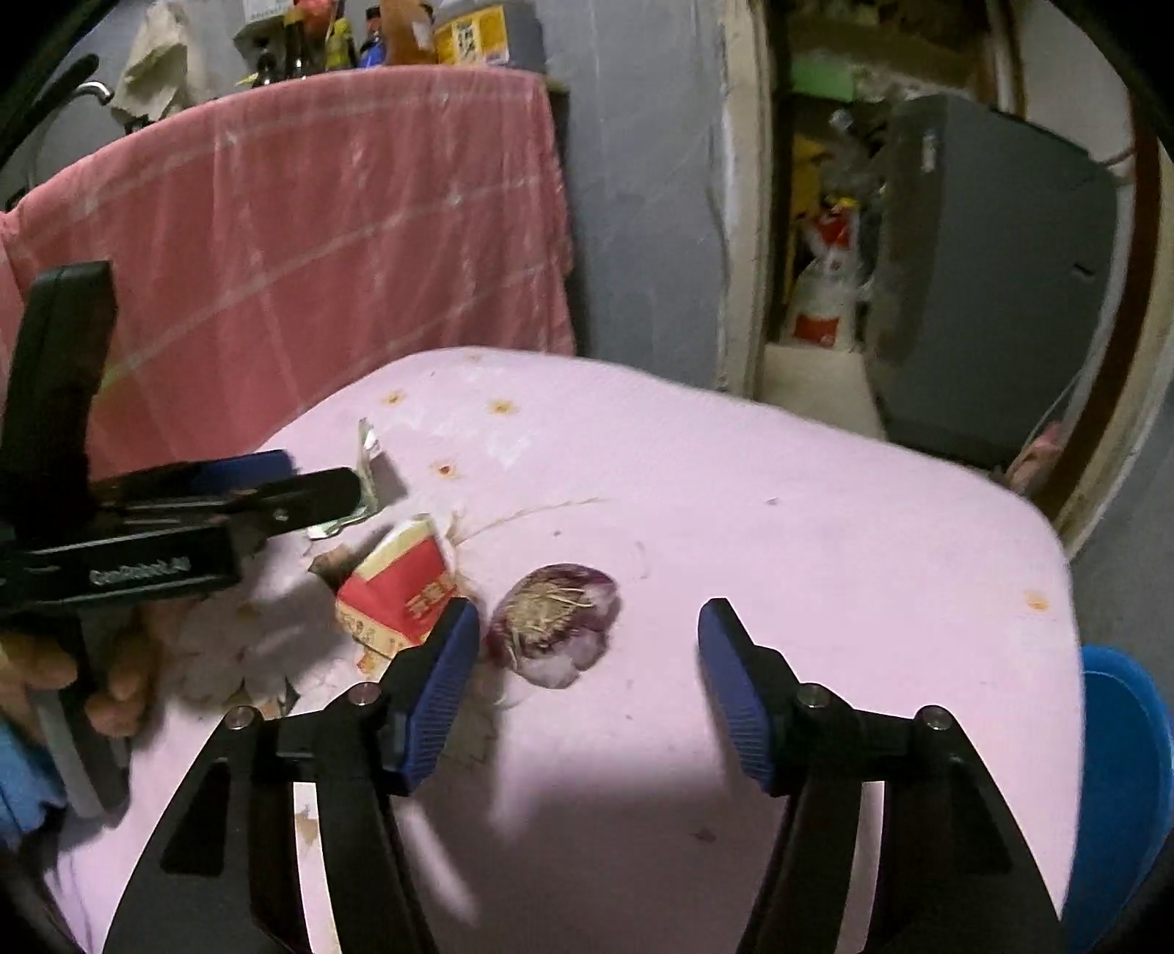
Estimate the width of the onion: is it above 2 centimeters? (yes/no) Yes
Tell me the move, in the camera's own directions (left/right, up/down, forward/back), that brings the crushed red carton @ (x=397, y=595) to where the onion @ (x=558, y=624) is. Right: 4.4 centimeters, then down: 1.0 centimeters, then forward: 1.1 centimeters
